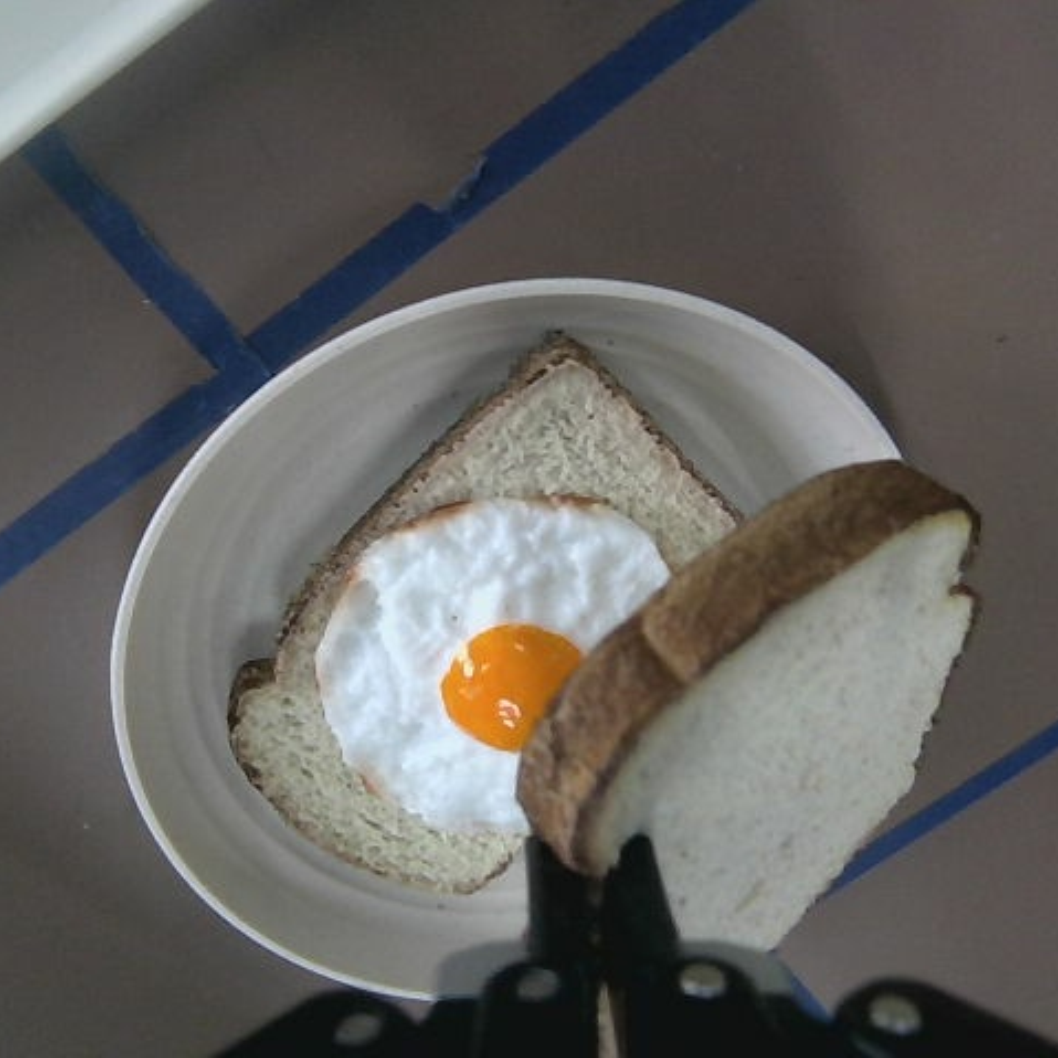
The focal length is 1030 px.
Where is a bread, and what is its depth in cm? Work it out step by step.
Position in the image: (745, 725)
Opposite edges: (652, 836), (939, 489)
Size in pixels = √((939 - 652)² + (836 - 489)²) = 450 px
Actual size ≈ 6.8 cm
Depth = focal length · actual size / size in pixels = 1030 · 6.8 / 450 = 15.6 cm
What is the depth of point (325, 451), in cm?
23.2
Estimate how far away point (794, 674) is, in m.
0.15
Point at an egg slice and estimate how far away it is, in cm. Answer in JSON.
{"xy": [467, 615], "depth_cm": 23.3}
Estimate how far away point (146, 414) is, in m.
0.23
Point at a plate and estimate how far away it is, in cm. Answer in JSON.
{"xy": [760, 416], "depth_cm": 24.2}
